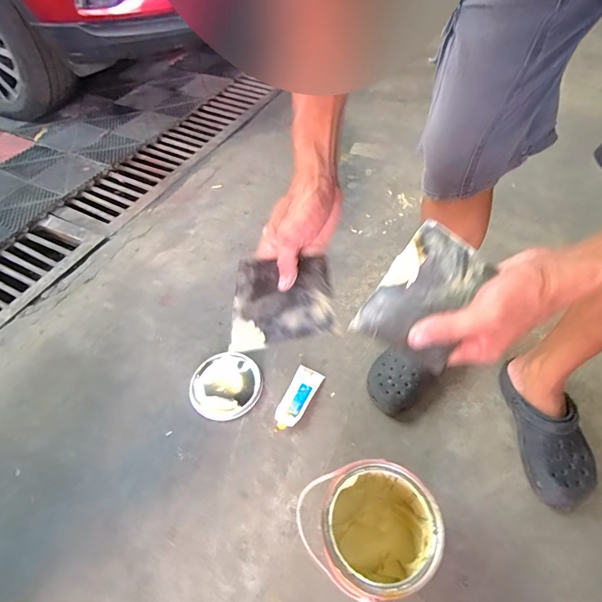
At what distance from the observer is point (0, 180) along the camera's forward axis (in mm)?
1390

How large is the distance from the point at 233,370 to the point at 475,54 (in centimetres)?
67.2

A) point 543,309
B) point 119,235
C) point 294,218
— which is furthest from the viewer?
point 119,235

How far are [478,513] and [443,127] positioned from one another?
2.017 feet

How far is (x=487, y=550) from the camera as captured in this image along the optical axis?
2.068 ft

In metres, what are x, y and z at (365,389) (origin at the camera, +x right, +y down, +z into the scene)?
(0.133, 0.182, 0.805)

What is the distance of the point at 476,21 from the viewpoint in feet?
1.44

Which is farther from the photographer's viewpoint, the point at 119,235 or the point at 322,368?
the point at 119,235

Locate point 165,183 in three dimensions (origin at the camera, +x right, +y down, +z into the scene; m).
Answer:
(-0.477, -0.413, 1.380)

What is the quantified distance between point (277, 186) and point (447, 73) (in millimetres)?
796

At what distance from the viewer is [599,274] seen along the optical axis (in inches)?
11.20

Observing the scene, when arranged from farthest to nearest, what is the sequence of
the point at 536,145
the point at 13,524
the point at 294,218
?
the point at 13,524, the point at 536,145, the point at 294,218

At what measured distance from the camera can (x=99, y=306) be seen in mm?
1005

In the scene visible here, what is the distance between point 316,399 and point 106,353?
1.629 ft

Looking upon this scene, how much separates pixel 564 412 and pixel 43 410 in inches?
39.67

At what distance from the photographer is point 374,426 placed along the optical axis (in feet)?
2.48

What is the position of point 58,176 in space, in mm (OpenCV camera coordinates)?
(-850, -437, 1377)

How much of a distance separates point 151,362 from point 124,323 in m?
0.16

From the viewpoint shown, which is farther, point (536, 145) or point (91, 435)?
point (91, 435)

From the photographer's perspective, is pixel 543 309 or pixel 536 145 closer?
pixel 543 309

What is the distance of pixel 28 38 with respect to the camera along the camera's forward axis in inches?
59.78

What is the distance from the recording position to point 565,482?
0.64 metres

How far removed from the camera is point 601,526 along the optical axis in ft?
2.12
